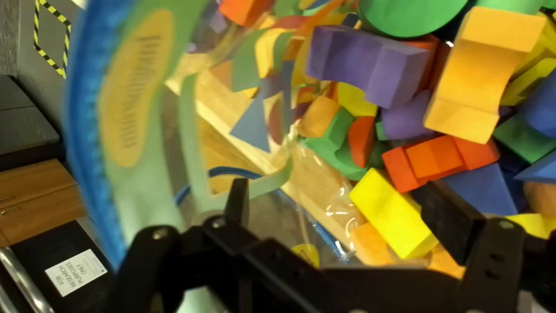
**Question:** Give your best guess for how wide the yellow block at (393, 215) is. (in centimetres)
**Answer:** Approx. 4.0 cm

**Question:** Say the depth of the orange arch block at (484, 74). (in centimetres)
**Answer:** Approx. 20.2 cm

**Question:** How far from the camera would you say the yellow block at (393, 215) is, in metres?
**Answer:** Approx. 0.274 m

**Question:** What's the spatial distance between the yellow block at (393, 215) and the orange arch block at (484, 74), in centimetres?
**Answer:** Approx. 12.9 cm

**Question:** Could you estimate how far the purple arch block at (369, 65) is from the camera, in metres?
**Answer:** Approx. 0.232 m

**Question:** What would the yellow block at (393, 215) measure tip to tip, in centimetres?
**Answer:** Approx. 8.3 cm

